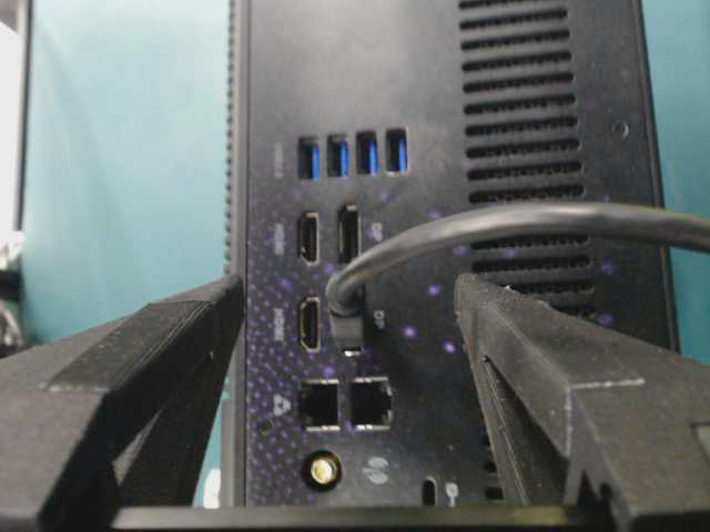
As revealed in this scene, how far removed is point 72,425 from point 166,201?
34.0 centimetres

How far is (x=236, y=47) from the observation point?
0.211 metres

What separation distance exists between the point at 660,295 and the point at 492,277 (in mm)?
40

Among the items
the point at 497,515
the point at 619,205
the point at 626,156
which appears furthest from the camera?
the point at 626,156

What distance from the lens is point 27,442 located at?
0.077 meters

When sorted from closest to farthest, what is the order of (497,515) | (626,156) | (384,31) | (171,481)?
(497,515) < (171,481) < (626,156) < (384,31)

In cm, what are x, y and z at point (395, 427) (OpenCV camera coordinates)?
(1.1, 3.8, 18.3)

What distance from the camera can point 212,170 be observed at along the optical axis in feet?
1.327

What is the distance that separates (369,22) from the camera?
203 mm

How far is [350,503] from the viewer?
0.597 ft

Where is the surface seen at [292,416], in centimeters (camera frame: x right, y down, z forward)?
(-1.6, 3.7, 18.9)

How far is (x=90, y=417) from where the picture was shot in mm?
81

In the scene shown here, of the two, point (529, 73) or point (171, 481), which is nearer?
point (171, 481)

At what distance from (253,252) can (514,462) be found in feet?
0.322

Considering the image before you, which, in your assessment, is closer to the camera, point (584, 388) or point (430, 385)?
point (584, 388)

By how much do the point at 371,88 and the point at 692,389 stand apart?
134 millimetres

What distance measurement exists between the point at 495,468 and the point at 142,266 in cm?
27.7

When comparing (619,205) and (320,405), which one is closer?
(619,205)

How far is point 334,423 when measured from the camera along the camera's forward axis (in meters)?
0.190

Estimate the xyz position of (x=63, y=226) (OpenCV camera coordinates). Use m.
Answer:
(-0.169, -0.029, 0.423)

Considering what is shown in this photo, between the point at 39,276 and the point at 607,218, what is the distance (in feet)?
1.287

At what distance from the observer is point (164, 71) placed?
1.392 feet

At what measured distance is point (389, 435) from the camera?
18.3 centimetres
